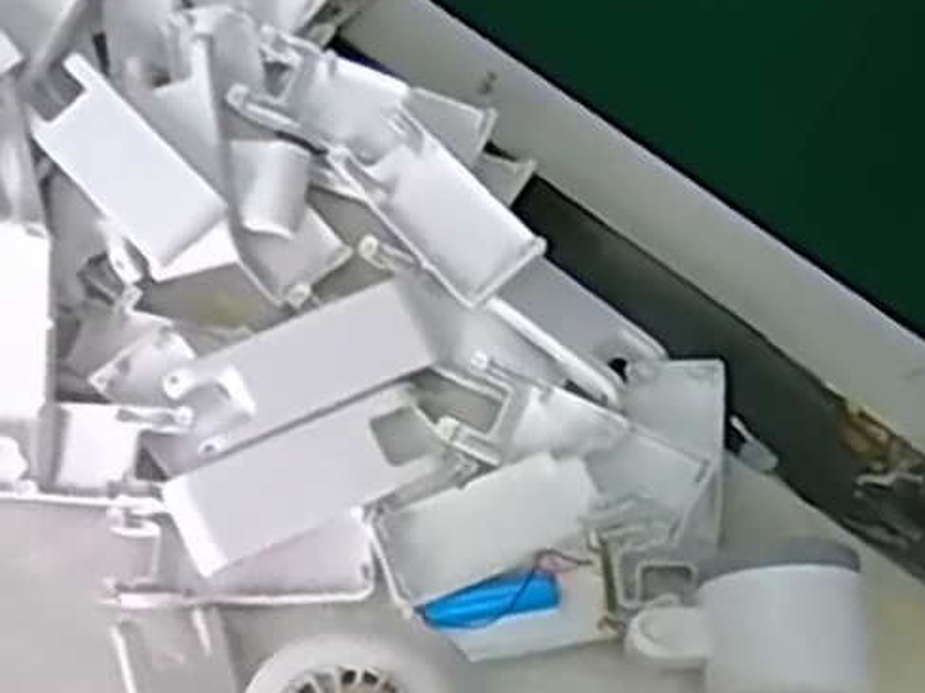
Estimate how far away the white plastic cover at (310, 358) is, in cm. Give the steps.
Edges: (192, 416), (443, 307)
Physical size ≈ 10.7 cm
Apparent size = sqrt((443 - 192)^2 + (416 - 307)^2) = 274 px
Focal length ≈ 1430 px
Distance = focal length * physical size / apparent size = 1430 * 10.7 / 274 = 55.8 cm
